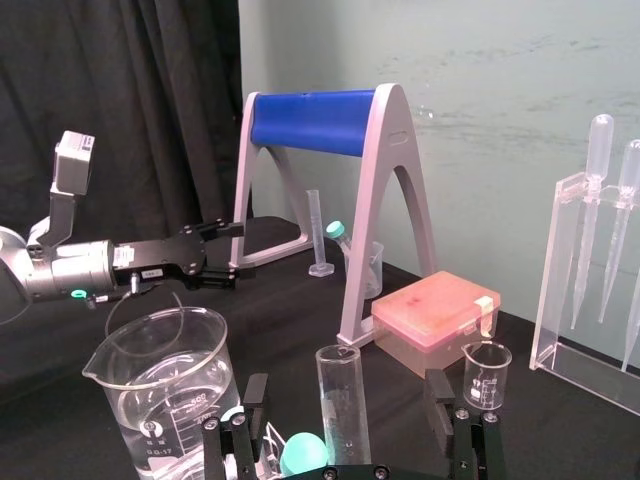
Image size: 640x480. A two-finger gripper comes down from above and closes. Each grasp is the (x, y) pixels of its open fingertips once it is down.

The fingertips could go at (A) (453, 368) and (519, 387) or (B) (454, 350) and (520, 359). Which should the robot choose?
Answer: A

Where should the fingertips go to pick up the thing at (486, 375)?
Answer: [[449, 372], [521, 386]]

